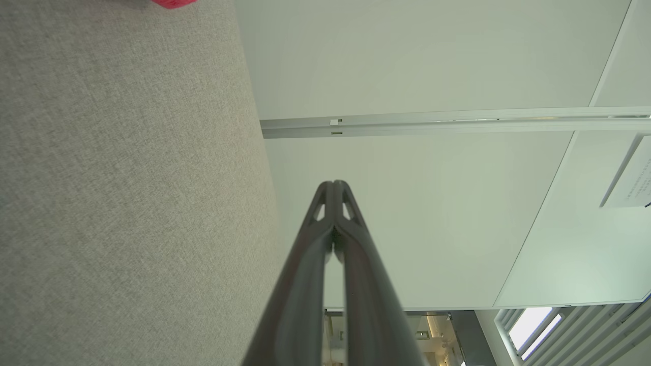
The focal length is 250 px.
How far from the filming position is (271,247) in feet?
1.460

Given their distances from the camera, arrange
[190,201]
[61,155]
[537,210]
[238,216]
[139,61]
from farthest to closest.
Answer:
1. [537,210]
2. [238,216]
3. [190,201]
4. [139,61]
5. [61,155]

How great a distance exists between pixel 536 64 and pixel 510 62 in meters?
0.072

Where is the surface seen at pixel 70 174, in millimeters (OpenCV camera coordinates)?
(-136, 0, 127)

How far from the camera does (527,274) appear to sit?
103.8 centimetres

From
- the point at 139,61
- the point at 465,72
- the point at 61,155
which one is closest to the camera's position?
the point at 61,155

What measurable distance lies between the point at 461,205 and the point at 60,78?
40.03 inches

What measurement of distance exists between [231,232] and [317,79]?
52.6cm

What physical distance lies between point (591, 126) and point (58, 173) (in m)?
1.103

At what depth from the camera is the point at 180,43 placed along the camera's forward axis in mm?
210

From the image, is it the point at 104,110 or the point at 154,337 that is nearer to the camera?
the point at 104,110

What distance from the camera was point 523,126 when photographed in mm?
720

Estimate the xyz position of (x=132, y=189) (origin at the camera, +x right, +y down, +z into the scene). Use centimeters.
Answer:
(-13.0, 1.0, 16.4)

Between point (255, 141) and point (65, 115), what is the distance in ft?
0.850

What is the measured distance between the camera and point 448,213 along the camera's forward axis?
36.22 inches

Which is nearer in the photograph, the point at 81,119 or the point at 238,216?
the point at 81,119

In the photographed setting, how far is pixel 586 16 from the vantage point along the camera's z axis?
576 mm

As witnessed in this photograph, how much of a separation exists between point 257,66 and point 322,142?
28.9 cm

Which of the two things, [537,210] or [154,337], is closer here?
[154,337]

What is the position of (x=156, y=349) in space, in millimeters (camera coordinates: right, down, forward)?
(-129, 134, 183)

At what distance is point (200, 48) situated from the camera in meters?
0.240

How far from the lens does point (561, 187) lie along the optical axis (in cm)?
81.9

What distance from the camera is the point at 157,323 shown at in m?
0.184
